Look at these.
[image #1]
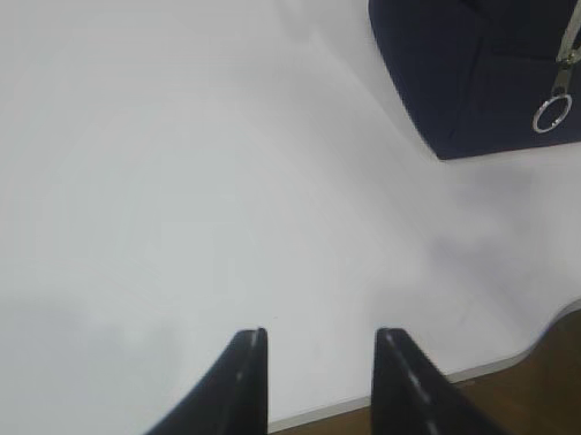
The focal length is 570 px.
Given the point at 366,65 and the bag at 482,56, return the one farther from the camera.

the point at 366,65

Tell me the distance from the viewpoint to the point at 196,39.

58.0cm

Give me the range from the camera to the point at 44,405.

35.3cm

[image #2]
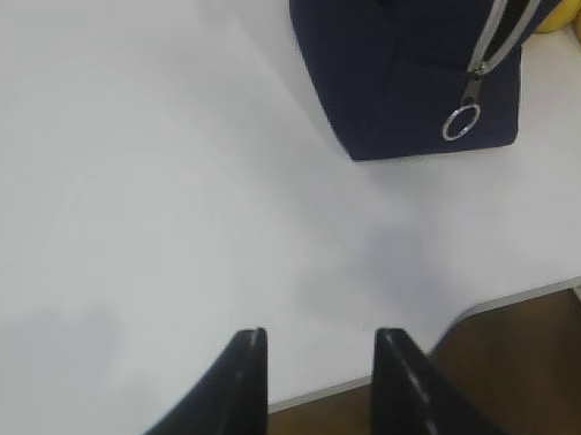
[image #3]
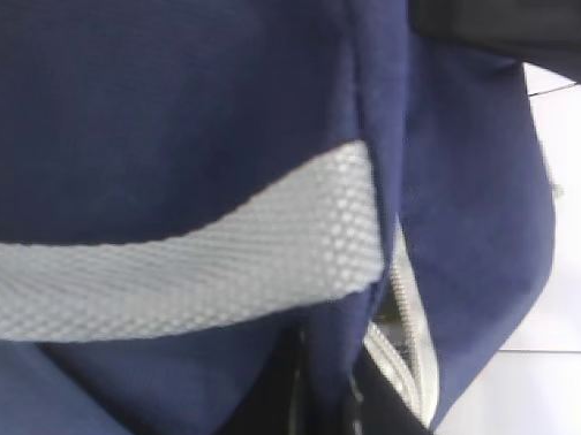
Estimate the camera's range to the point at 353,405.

8.6cm

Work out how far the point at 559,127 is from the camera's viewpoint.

55.3cm

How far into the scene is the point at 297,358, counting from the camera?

10.0cm

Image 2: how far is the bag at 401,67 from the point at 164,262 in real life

20.5cm

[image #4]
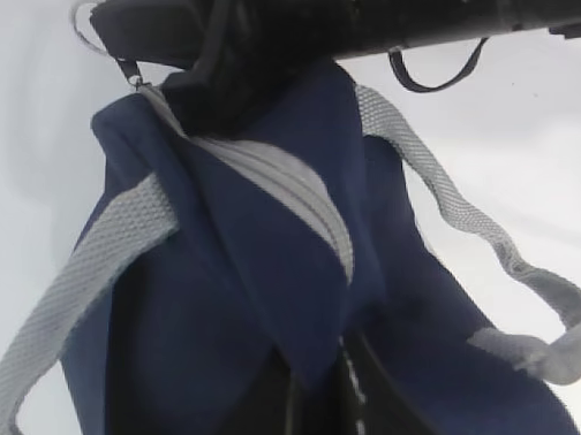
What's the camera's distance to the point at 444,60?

43.0cm

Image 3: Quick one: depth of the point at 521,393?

73.0cm

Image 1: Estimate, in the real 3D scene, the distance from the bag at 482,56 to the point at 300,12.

27.4cm

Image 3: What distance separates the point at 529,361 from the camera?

70.6cm

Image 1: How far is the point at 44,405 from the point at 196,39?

37.6cm

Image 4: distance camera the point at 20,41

36.1cm

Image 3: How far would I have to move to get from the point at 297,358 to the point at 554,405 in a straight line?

72.8cm

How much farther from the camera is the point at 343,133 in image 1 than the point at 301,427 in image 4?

39.5cm

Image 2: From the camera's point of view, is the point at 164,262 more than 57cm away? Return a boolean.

false

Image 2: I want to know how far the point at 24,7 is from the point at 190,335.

37.0cm

